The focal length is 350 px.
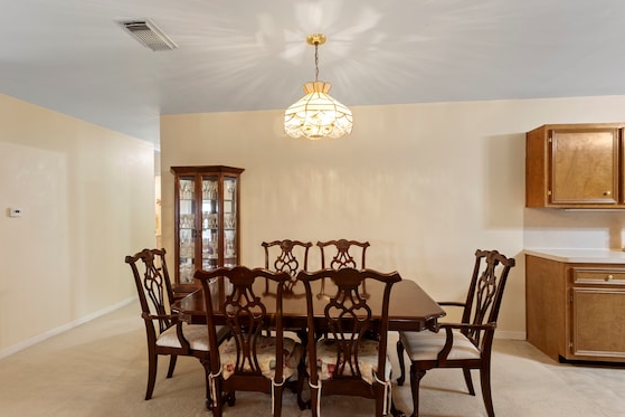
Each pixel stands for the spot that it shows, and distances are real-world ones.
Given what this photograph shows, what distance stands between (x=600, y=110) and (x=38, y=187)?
5711mm

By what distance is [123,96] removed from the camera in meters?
3.35

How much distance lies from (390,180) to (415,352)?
1991mm

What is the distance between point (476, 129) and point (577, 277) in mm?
1651

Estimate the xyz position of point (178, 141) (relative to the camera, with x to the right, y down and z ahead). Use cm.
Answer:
(-153, -76, 398)

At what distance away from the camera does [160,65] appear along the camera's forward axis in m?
2.69

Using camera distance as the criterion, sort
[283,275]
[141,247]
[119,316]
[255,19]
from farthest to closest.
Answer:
[141,247] > [119,316] > [255,19] > [283,275]

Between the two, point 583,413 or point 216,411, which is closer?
point 216,411

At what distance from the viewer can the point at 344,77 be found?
9.74 ft

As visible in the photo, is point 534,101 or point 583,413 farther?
point 534,101

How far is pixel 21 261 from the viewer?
11.0 feet

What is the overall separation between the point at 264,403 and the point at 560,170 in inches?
126

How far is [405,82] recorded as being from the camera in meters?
3.09

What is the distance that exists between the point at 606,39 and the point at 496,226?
179 cm

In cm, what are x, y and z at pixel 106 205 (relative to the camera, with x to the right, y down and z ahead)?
(-271, -4, 457)

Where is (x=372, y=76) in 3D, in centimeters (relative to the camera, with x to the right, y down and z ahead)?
(50, -110, 297)

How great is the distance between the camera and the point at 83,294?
412 centimetres

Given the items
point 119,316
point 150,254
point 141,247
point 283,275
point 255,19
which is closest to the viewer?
point 283,275

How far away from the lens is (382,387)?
1803mm

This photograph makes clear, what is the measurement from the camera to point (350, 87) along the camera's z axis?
3.21 m

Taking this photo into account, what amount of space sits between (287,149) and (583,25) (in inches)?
102

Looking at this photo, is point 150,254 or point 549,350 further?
point 549,350

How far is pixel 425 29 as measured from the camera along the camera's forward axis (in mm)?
2221
